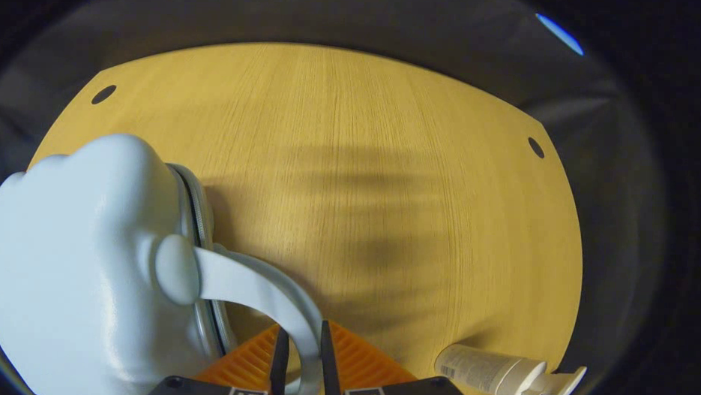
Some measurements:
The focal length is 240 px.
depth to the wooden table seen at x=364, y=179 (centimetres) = 26
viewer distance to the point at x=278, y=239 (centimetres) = 21
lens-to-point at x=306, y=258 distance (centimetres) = 21
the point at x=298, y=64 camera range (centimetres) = 32
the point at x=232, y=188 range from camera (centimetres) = 22
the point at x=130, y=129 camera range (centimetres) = 21
